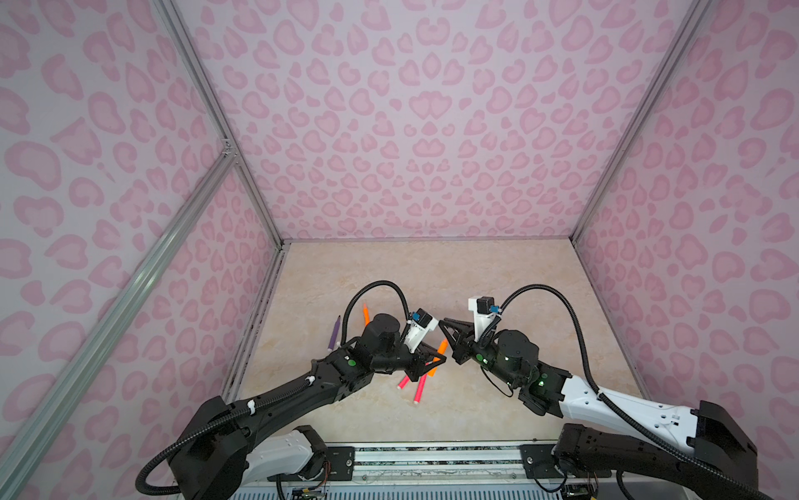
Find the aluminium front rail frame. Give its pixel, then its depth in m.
(445, 471), 0.739 m
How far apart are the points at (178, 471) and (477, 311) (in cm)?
53.8
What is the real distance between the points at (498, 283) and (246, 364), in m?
0.85
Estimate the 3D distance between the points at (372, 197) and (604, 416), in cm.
90.6
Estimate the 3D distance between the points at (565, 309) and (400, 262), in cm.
64.8
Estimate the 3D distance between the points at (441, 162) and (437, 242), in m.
0.32
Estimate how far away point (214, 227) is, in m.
0.89
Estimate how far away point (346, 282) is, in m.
1.10
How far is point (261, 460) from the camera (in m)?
0.51
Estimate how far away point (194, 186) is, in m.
0.81
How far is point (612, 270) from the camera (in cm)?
106.4
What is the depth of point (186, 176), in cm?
78.6
